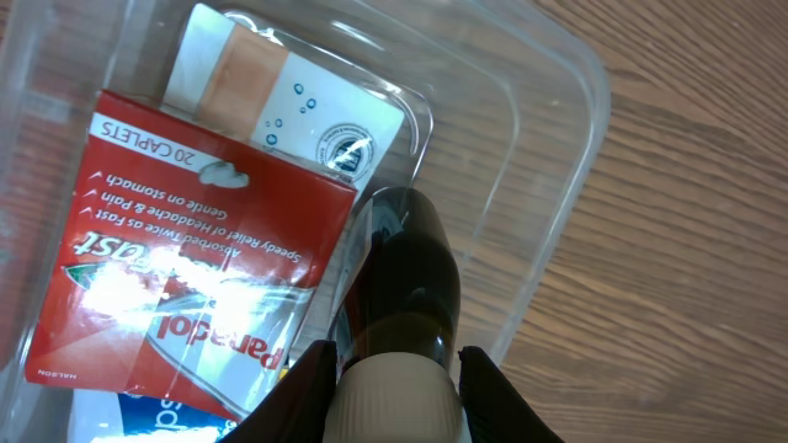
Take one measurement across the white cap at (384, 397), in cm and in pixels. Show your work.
Physical size ≈ 2.4 cm
Opposite edges: (334, 397), (458, 397)
Apparent size = 458 - 334 = 124 px
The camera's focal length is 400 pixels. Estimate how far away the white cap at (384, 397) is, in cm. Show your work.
Distance from the camera = focal length * physical size / apparent size = 400 * 2.4 / 124 = 7.7 cm
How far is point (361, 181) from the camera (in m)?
0.149
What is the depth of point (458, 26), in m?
0.191
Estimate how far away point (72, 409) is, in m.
0.155
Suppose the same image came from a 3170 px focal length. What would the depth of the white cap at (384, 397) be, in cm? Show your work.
Distance from the camera = focal length * physical size / apparent size = 3170 * 2.4 / 124 = 61.4 cm
